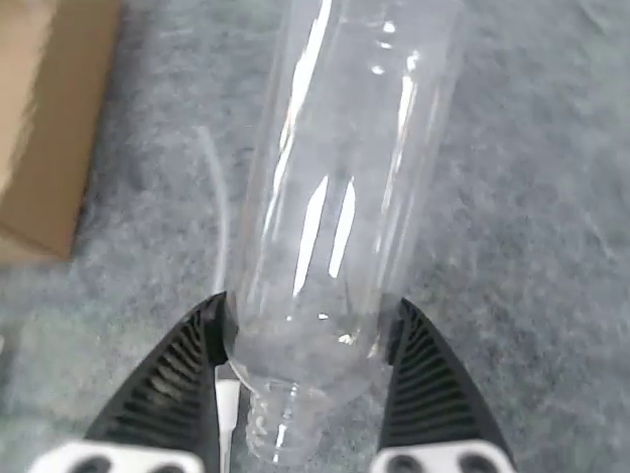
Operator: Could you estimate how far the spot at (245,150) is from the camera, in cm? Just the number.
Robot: 23.8
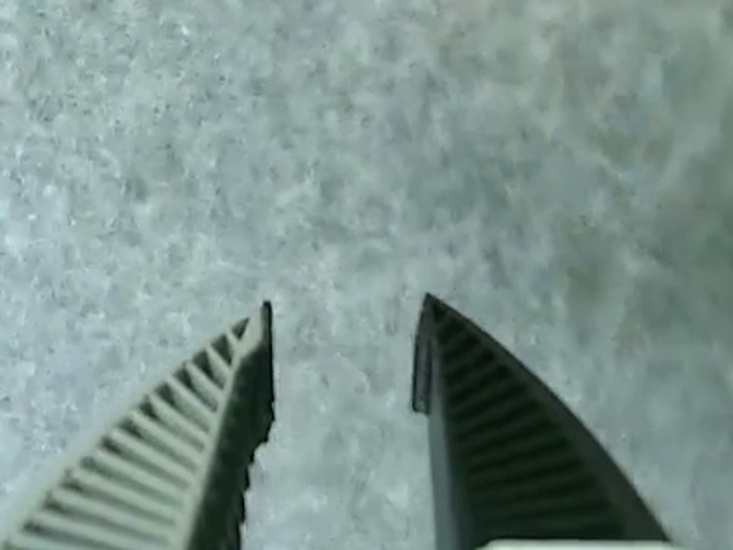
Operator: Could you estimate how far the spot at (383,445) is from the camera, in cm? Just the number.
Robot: 18.1
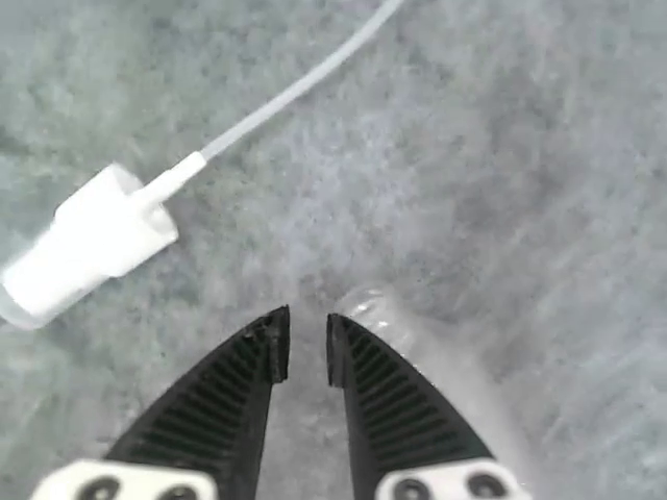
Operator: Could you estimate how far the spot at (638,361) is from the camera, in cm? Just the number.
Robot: 19.8
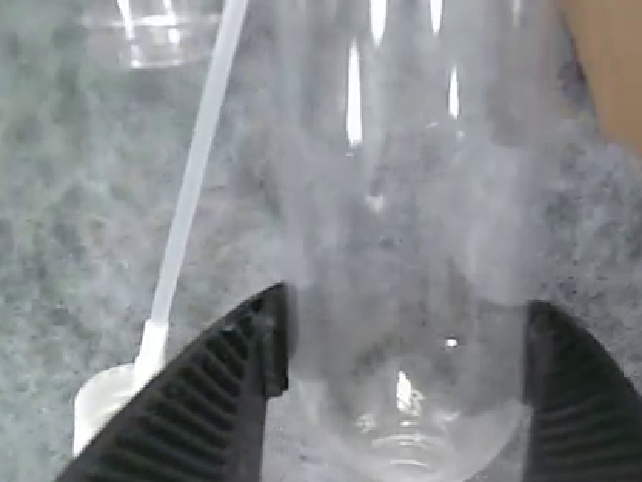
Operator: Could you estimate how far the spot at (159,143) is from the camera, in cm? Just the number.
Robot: 13.8
